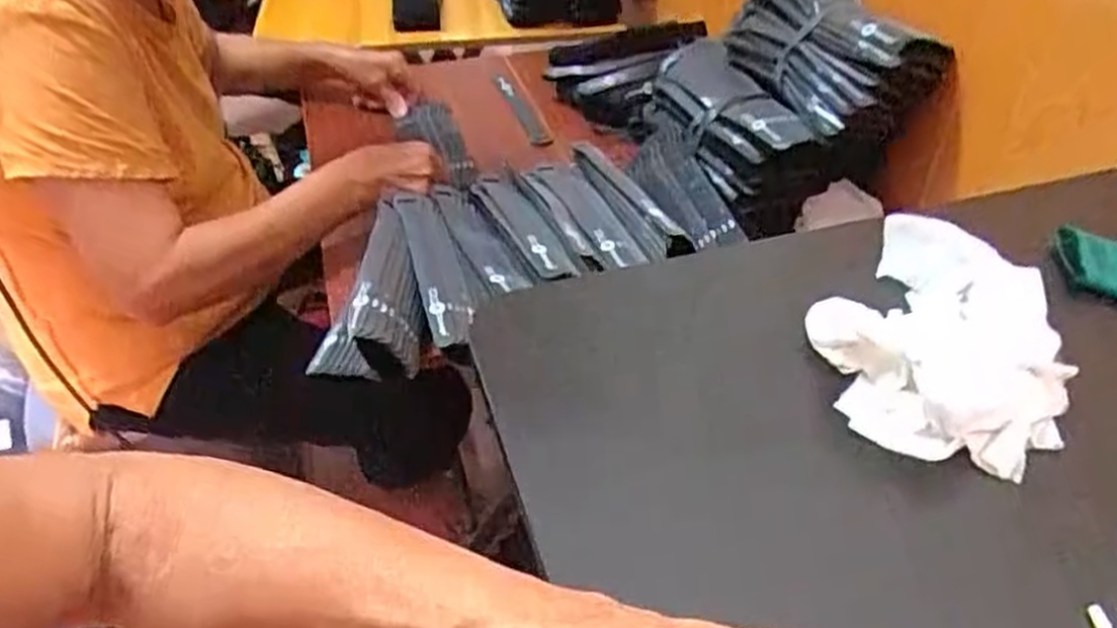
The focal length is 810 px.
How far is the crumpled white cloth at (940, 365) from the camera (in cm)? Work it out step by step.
Opposite edges: (808, 311), (1063, 447)
Real span ≈ 13.6 cm
Span in pixels = √((1063 - 808)² + (447 - 311)²) = 289 px
Depth = focal length × real span / span in pixels = 810 × 13.6 / 289 = 38.1 cm
